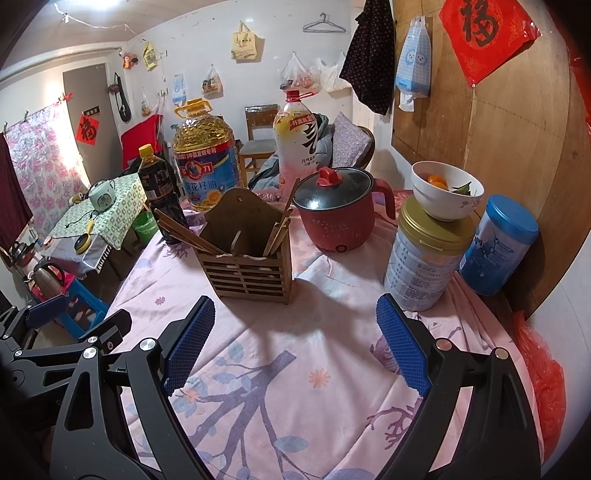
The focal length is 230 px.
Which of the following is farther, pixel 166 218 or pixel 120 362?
pixel 166 218

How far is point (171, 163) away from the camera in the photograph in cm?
224.2

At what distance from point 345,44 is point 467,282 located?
2.425 m

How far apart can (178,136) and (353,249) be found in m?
0.505

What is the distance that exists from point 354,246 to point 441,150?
20.80 inches

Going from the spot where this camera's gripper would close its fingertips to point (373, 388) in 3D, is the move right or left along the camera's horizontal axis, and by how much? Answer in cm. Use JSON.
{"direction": "right", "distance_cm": 11.3}

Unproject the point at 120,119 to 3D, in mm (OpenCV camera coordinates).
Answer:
(-2316, -1542, 2017)

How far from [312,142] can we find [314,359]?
44.8 centimetres

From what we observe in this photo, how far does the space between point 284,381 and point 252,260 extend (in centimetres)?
19.1

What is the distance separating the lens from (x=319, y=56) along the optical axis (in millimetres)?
1780

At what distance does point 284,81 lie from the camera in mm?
1947

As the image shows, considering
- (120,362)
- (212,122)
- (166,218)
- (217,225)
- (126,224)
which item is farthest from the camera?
(126,224)

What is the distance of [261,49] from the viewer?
1737mm

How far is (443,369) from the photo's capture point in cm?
6.1

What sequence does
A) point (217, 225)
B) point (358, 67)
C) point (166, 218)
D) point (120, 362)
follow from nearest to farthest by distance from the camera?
point (120, 362), point (166, 218), point (217, 225), point (358, 67)

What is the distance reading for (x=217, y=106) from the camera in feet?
7.078

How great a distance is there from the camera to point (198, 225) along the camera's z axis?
1.967ft

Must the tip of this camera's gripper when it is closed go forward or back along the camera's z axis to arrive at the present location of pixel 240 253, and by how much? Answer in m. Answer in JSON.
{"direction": "forward", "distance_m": 0.216}

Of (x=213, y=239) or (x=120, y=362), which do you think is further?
(x=213, y=239)

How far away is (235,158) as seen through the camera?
1.830 ft

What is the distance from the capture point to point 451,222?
0.277m

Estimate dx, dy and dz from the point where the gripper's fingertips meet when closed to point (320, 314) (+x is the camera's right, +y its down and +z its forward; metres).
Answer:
(0.040, 0.096, 0.242)

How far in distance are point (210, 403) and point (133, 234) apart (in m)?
2.036

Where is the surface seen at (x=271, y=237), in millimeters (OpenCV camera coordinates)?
(-33, 2, 306)

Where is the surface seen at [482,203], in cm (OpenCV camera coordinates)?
(49.2, -8.7, 44.7)

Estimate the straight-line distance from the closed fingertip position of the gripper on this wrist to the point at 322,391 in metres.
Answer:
0.238

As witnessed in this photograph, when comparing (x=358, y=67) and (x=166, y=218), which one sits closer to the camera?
(x=166, y=218)
